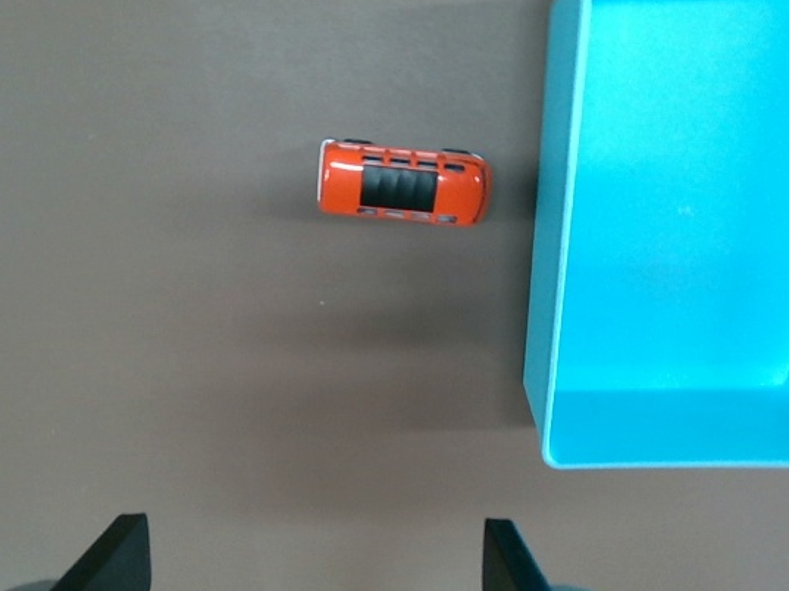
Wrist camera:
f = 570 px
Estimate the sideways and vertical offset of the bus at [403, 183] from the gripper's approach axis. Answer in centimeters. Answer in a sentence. To line the gripper up with the bus at [403, 183] in its own frame, it should move 4.3 cm to the right and 13.0 cm up.
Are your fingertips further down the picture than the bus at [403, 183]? Yes.
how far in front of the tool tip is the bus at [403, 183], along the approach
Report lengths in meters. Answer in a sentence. The gripper's remaining advance to be level with the bus at [403, 183] is 0.237 m.
